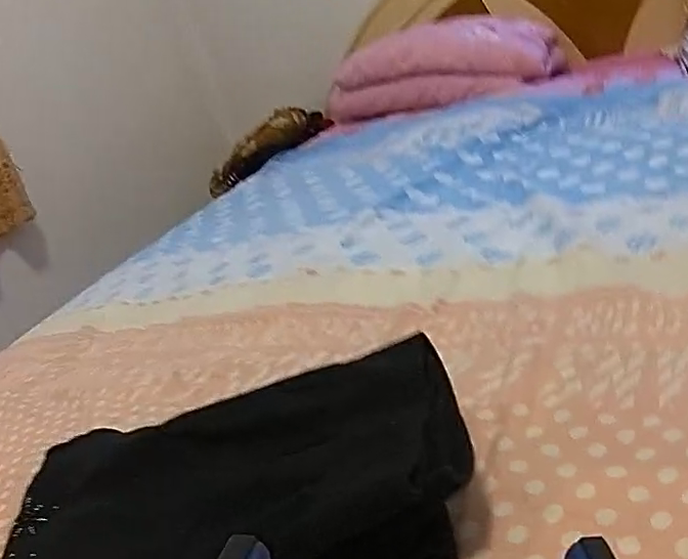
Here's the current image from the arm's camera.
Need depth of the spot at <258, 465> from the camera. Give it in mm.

305mm.

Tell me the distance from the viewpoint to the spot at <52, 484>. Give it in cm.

37.2cm.

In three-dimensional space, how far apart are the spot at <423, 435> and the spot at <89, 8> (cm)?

215.1cm.

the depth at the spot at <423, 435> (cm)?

26.4cm.

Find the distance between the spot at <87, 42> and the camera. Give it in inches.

75.5in.

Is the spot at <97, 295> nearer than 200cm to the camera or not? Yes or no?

Yes.

